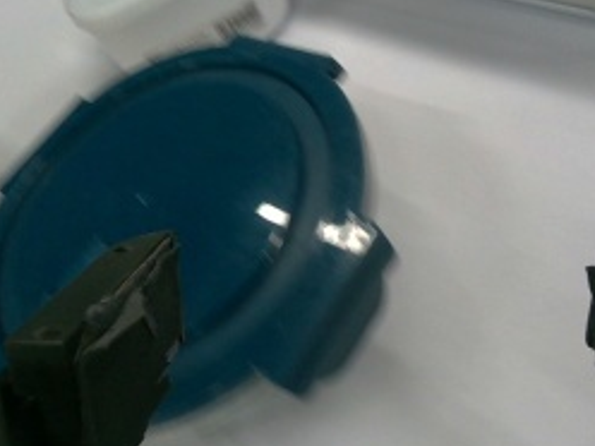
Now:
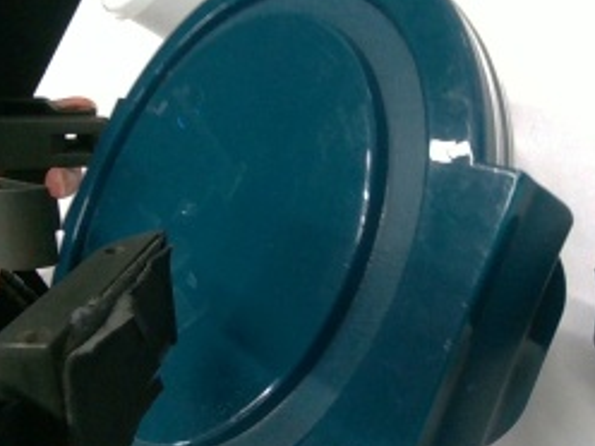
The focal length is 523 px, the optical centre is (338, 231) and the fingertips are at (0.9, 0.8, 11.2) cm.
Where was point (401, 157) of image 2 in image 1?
[312, 201]
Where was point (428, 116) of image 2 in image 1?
[333, 183]
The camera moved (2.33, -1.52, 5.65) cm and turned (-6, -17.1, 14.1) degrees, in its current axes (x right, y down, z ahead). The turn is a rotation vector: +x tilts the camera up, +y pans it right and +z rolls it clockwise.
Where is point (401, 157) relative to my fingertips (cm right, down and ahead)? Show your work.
Same point in image 1: (312, 201)
Lens distortion: small
Corrected for the turn = (312, 201) rotated by (6, 17.1, -14.1) degrees = (456, 132)
Disparity in x = 456 - 401 = 55 px
Pixels from centre = 456 - 338 = 118 px
Depth = (focal length * move right - pixels from centre * move ahead) / disparity = (523 * 2.33 - 118 * 5.65) / 55 = (1218.59 - 666.7) / 55 = 551.89 / 55 = 10.0 cm
Right of the camera = (x - centre x) * depth / focal length = (401 - 338) * 10.0 / 523 = 1.2 cm
Down from the camera = (y - centre y) * depth / focal length = (157 - 231) * 10.0 / 523 = -1.4 cm
From the fingertips = (right, down, depth) - fingertips = (1.2, -1.4, 10.0) - (0.9, 0.8, 11.2) = (0.3, -2.2, -1.2) cm
Is that point where the fingertips would close? no
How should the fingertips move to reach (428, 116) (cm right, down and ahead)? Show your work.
Same point in image 1: (333, 183)
Lens distortion: small
Corrected for the turn = (333, 183) rotated by (6, 17.1, -14.1) degrees = (474, 107)
Disparity in x = 474 - 428 = 46 px
Pixels from centre = 474 - 338 = 136 px
Depth = (focal length * move right - pixels from centre * move ahead) / disparity = (523 * 2.33 - 136 * 5.65) / 46 = (1218.59 - 768.4) / 46 = 450.19 / 46 = 9.8 cm
Right of the camera = (x - centre x) * depth / focal length = (428 - 338) * 9.8 / 523 = 1.7 cm
Down from the camera = (y - centre y) * depth / focal length = (116 - 231) * 9.8 / 523 = -2.2 cm
From the fingertips = (right, down, depth) - fingertips = (1.7, -2.2, 9.8) - (0.9, 0.8, 11.2) = (0.8, -3.0, -1.4) cm
Is that point where the fingertips would close? no
